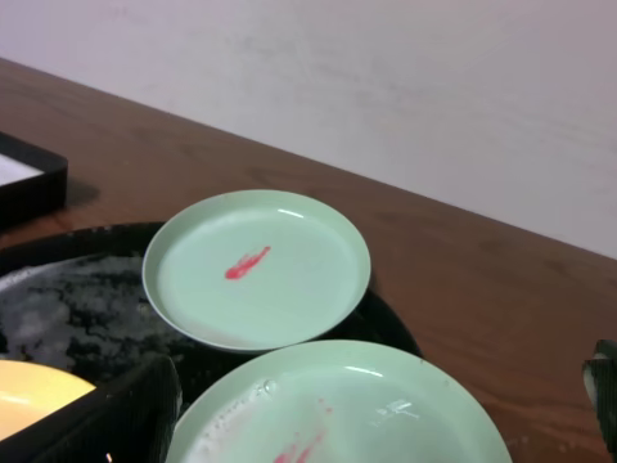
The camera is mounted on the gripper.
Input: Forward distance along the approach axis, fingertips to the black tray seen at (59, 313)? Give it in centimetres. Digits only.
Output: 17.4
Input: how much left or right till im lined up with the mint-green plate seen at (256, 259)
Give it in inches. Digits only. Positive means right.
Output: -4.1
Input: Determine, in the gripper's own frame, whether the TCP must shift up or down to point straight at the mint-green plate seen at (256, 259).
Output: down
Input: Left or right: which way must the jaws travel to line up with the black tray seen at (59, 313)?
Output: left
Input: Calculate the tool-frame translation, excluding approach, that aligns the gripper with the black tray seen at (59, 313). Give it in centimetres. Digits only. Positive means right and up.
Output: [-22.8, -10.9]
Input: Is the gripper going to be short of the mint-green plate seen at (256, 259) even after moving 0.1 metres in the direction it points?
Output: yes
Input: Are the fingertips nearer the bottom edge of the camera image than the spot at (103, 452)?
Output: no
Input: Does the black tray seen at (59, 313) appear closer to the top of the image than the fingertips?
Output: yes
